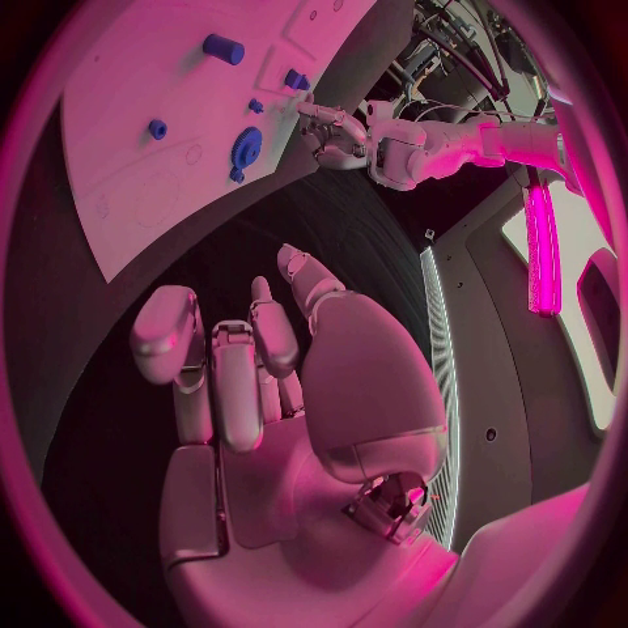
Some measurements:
Pixel (436, 249) vs pixel (437, 332), which is nearer the lens?
pixel (437, 332)

Tell me how far it is between pixel (212, 141) and pixel (432, 268). Measure in feet.
10.8

Is the camera more than 12 ft away from pixel (440, 240)?
No.

Is pixel (445, 241) nearer the camera than pixel (179, 155), or is it the reverse?
pixel (179, 155)

the depth at pixel (432, 268), in feet?
8.3

I want to know how far pixel (212, 141) is from the camera. Measure in feet.
0.5

Give an estimate of the distance between pixel (179, 155) and pixel (436, 249). Measure in feet.
11.4

